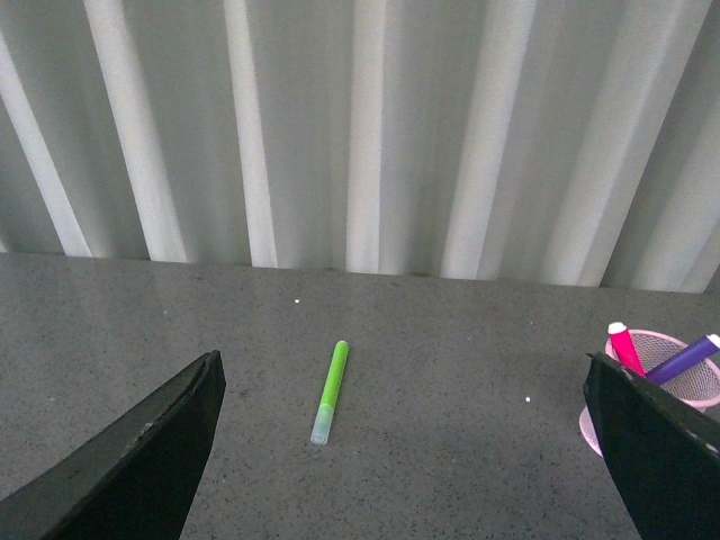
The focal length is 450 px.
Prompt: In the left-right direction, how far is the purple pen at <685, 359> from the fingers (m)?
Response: 0.254 metres to the right to line up with the purple pen at <685, 359>.

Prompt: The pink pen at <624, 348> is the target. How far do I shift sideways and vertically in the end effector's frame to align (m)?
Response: In the gripper's own frame, pointing the fingers straight at the pink pen at <624, 348> calls for a shift of 0.215 metres to the right and 0.170 metres down.

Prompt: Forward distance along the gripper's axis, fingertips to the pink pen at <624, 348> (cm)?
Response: Roughly 21.7 centimetres ahead of the tips.

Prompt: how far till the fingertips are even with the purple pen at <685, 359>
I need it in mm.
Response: 199 millimetres in the pointing direction.

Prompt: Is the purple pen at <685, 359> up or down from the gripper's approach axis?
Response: In the gripper's frame, pointing straight at the purple pen at <685, 359> requires the gripper to move down.

